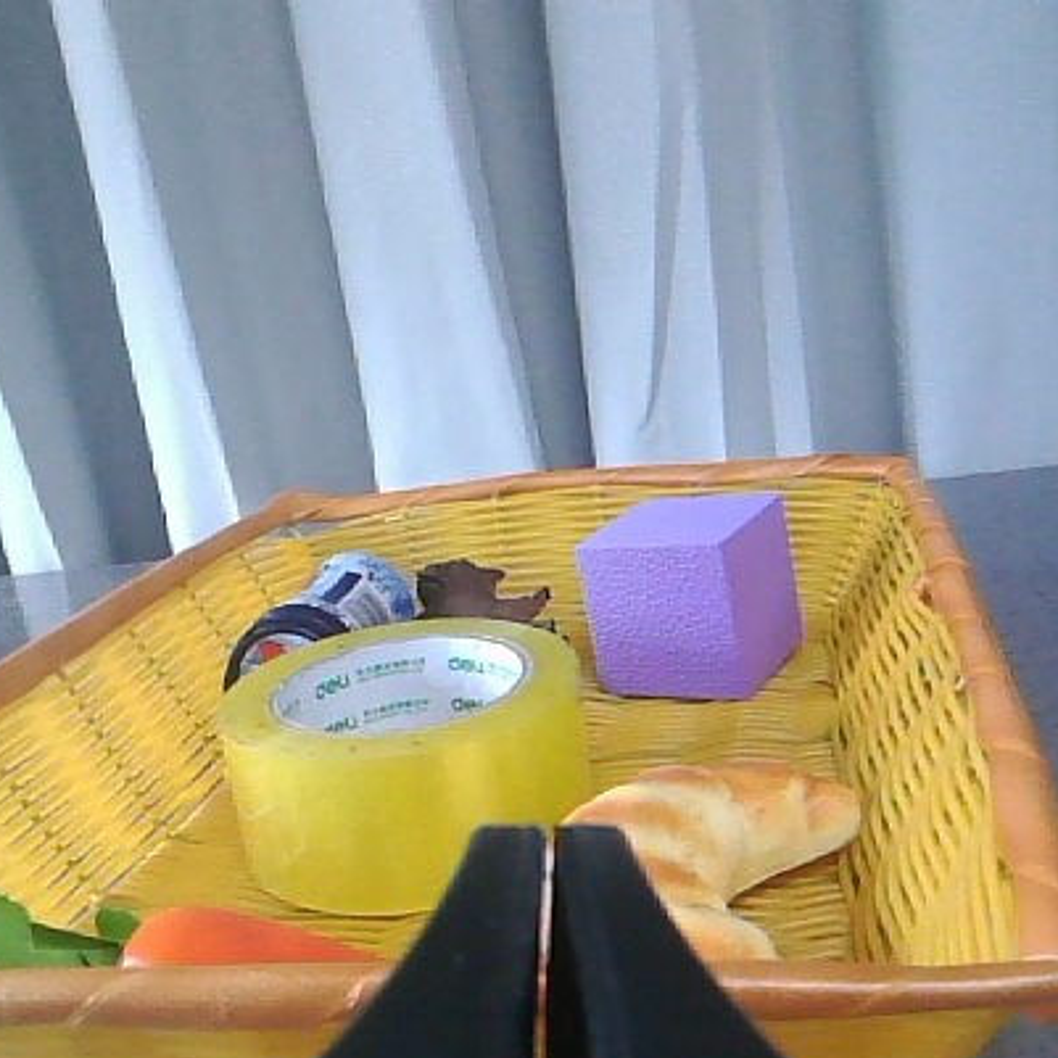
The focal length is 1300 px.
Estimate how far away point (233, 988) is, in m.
0.212
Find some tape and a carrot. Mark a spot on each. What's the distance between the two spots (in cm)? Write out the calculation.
Tape: pixel (381, 740), depth ≈ 35.7 cm
Carrot: pixel (180, 935), depth ≈ 27.3 cm
Gap across the image ≈ 4.5 cm
Depth gap = 35.7 − 27.3 = 8.4 cm
Total distance = √(gap across the image² + depth gap²) = √(4.5² + 8.4²) = 9.5 cm
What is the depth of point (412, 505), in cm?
59.0
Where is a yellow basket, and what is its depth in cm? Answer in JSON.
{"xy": [59, 779], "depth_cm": 39.4}
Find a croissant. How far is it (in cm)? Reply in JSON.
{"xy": [708, 829], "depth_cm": 32.0}
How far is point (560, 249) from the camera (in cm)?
75.9
